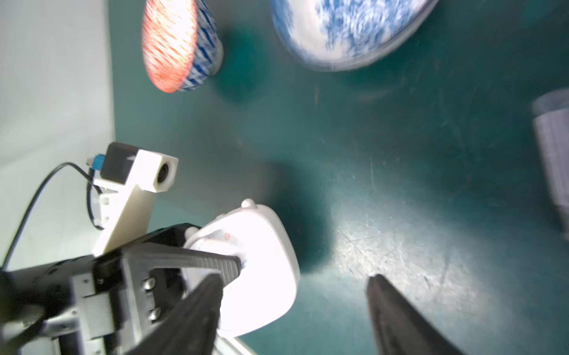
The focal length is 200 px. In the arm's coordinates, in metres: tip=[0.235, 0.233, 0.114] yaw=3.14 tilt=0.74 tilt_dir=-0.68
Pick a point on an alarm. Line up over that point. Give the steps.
Alarm: pixel (265, 277)
Going straight down, the gripper lands at: (357, 231)
Offset right in the picture ≈ -0.051 m
Offset up in the picture ≈ -0.026 m
Picture right, in the arm's axes = (cos(yaw), sin(yaw)) = (cos(3.14), sin(3.14)) = (-1.000, 0.002)
Picture up, in the arm's axes = (-sin(yaw), cos(yaw)) = (-0.002, -1.000)
Move = offset right · picture right + offset up · picture up = -0.051 · (-1.000, 0.002) + (-0.026) · (-0.002, -1.000) = (0.051, 0.026) m
Goal = tip + move = (0.235, 0.233) + (0.051, 0.026) = (0.286, 0.259) m
Distance to move = √(0.051² + 0.026²) = 0.057 m
Lined up to begin with (within 0.02 m)? 0.057 ≥ 0.02, so no
